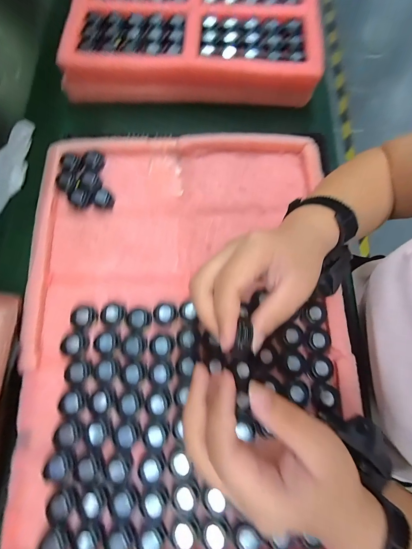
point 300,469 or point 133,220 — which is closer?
point 300,469

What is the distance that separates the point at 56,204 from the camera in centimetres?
34.7

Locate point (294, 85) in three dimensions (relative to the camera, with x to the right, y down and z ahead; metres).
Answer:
(0.126, -0.270, 0.372)

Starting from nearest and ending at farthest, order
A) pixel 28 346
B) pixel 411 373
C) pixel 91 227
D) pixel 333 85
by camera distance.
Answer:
pixel 411 373, pixel 28 346, pixel 91 227, pixel 333 85

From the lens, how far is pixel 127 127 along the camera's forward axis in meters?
0.45

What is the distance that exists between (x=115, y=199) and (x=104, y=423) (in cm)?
27.0

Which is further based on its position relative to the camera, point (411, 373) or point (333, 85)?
point (333, 85)

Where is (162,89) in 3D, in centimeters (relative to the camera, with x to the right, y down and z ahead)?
(-6.4, -27.5, 38.7)

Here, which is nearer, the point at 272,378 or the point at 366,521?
the point at 366,521

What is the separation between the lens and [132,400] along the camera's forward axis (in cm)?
28.2

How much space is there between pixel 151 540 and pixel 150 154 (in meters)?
0.44

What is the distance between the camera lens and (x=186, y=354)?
29.4 centimetres

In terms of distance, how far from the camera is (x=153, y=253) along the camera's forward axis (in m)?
0.34

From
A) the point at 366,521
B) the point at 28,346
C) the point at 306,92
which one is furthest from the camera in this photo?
the point at 306,92

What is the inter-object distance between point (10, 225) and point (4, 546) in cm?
37.3

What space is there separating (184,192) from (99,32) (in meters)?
0.27

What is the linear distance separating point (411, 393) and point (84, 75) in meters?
0.55

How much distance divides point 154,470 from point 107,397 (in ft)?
0.29

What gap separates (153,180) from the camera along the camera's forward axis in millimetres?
365

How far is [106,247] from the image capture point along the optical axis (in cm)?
33.7

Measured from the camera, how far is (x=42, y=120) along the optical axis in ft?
1.33

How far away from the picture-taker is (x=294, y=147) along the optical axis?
37.2cm

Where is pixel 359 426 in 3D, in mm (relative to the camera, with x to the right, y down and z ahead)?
(132, 130, 223)
